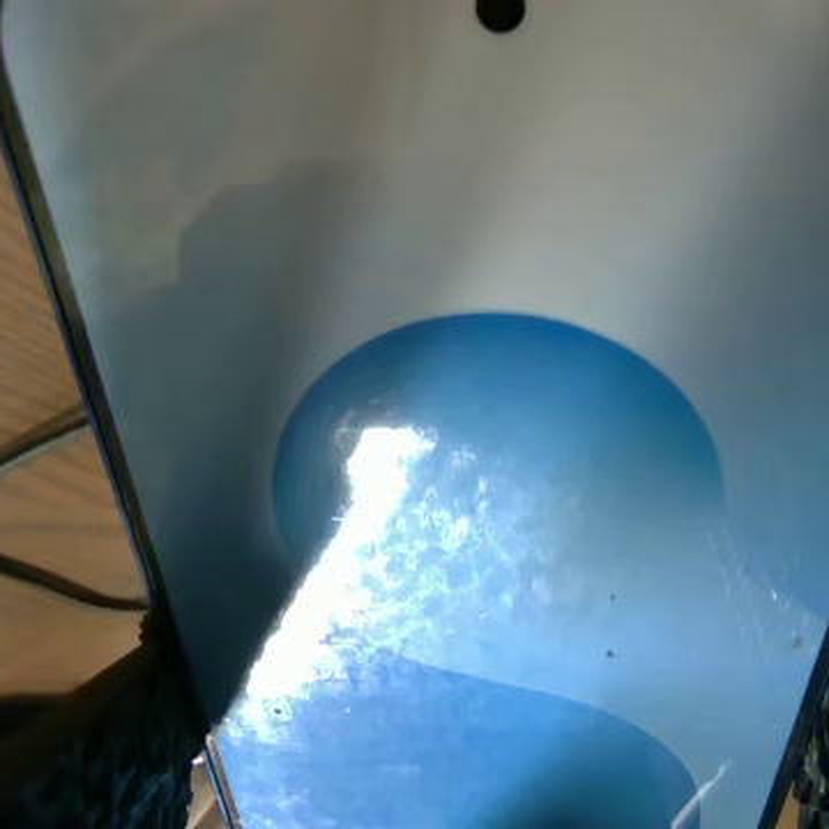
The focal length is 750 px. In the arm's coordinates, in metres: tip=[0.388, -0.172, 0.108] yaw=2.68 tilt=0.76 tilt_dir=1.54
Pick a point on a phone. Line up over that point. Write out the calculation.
Phone: at (510, 263)
Going straight down, the gripper lands at: (496, 680)
Error right in the image ≈ 0.012 m
Error up in the image ≈ 0.048 m
Image right, in the arm's axes = (cos(yaw), sin(yaw)) = (cos(2.68), sin(2.68)) = (-0.895, 0.445)
Image up, in the arm's axes = (-sin(yaw), cos(yaw)) = (-0.445, -0.895)
Move = error right × image right + error up × image up = 0.012 × (-0.895, 0.445) + 0.048 × (-0.445, -0.895) = (-0.032, -0.038) m
New position = tip + move = (0.388, -0.172) + (-0.032, -0.038) = (0.356, -0.210) m
Length of the move = √((-0.032)² + (-0.038)²) = 0.050 m
Lined up before moving (within 0.02 m)? 0.050 ≥ 0.02, so no
